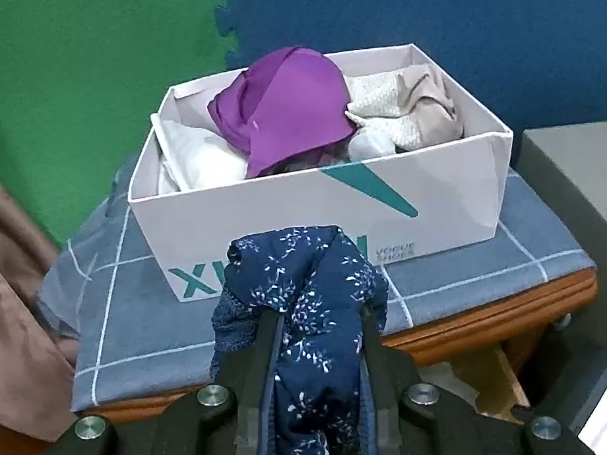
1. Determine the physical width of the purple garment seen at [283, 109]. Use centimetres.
That'd be about 12.9 centimetres.
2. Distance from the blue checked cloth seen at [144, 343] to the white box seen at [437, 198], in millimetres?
Approximately 261 millimetres.
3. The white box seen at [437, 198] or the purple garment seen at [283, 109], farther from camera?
The purple garment.
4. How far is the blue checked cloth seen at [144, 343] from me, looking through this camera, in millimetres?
Looks like 297 millimetres.
